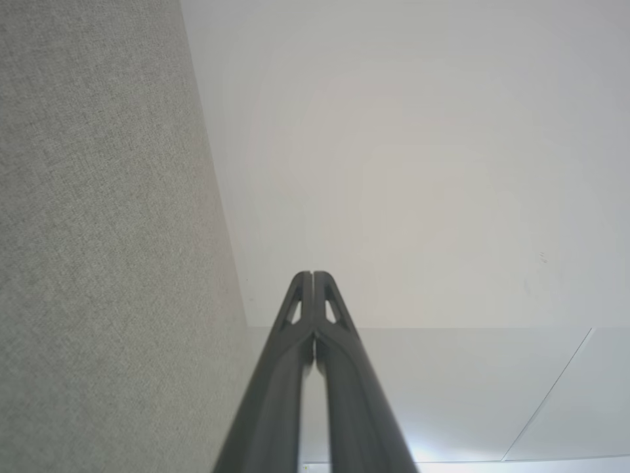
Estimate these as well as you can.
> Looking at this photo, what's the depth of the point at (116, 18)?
Somewhere near 20.9 centimetres.
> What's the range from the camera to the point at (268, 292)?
Roughly 77.8 centimetres from the viewpoint.
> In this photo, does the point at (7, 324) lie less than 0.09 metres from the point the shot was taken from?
no
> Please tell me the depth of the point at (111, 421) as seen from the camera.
Somewhere near 20.3 centimetres.
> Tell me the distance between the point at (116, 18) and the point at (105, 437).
About 27.2 centimetres, straight-line.
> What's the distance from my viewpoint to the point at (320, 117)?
It's 54.0 centimetres away.
